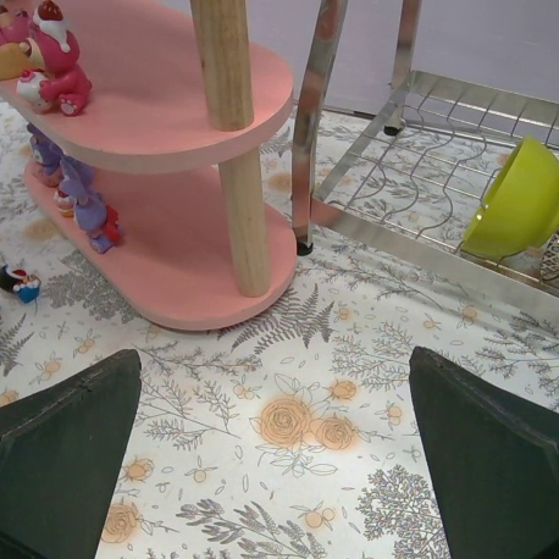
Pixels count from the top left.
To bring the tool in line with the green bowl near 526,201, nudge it right.
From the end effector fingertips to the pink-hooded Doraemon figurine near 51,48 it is two hundred sixty-nine millimetres.
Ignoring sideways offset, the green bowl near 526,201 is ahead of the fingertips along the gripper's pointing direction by two hundred twenty-three millimetres.
